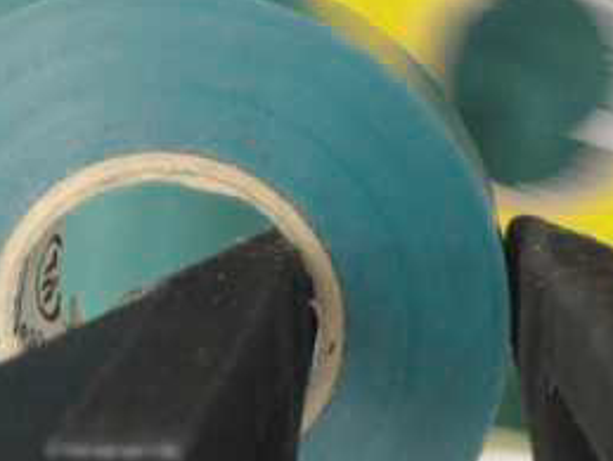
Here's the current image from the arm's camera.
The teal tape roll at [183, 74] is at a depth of 130 millimetres.
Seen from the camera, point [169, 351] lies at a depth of 106 millimetres.
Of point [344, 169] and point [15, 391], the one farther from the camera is point [344, 169].
